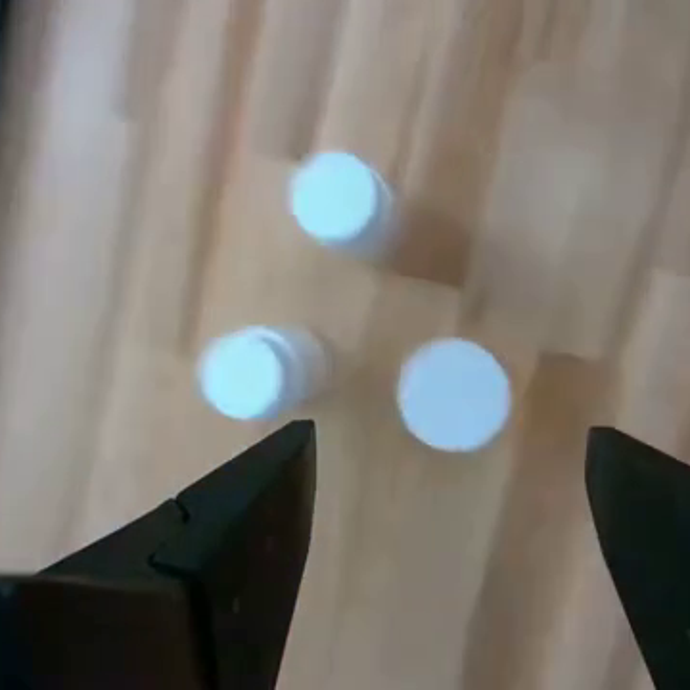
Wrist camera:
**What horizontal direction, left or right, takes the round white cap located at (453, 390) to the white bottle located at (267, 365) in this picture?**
Left.

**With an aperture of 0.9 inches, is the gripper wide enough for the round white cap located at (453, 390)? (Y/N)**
N.

